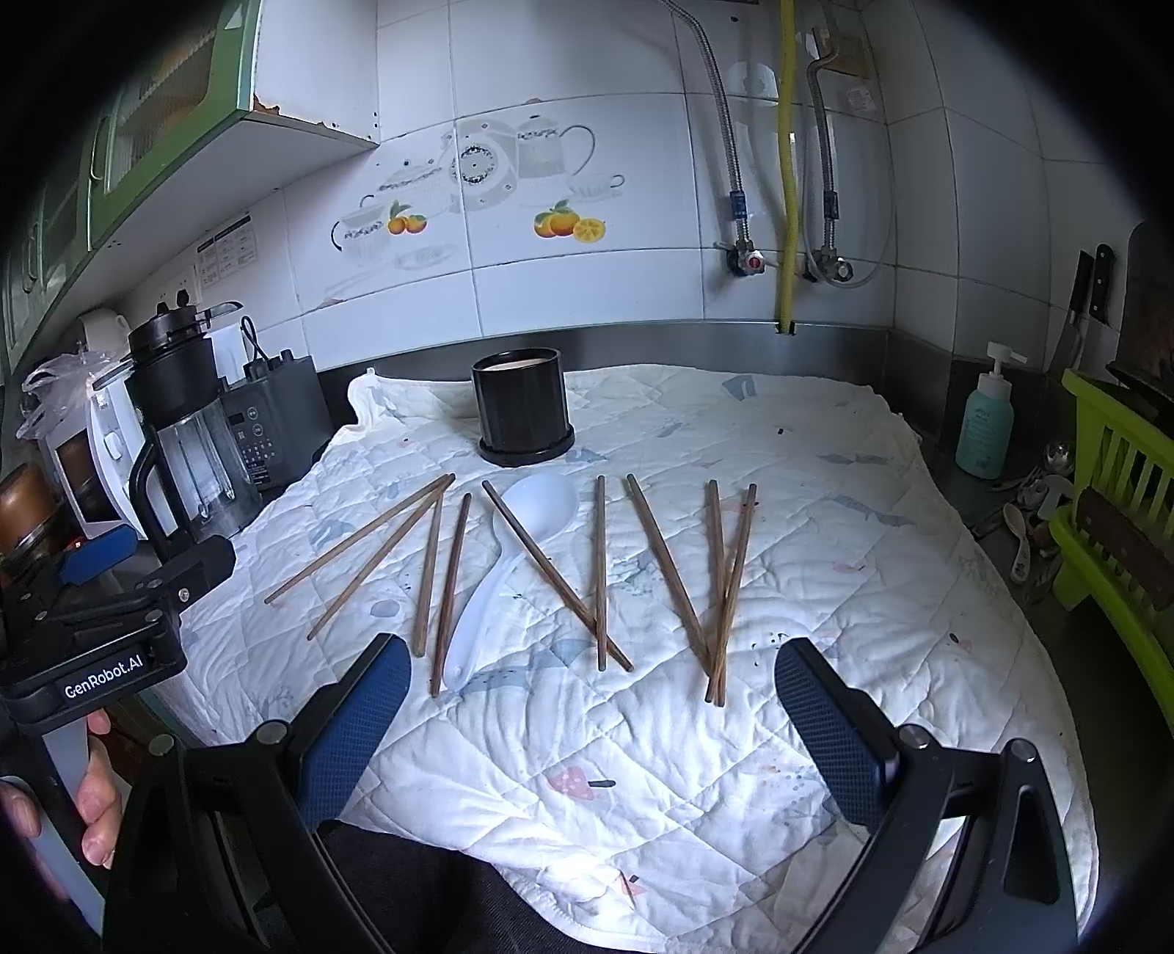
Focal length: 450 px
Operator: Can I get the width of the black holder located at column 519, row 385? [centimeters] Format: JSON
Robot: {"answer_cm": 9.7}
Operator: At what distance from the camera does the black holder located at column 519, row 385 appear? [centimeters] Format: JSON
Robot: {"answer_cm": 45.6}
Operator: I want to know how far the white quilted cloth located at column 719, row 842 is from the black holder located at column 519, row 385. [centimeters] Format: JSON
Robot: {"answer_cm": 43.6}
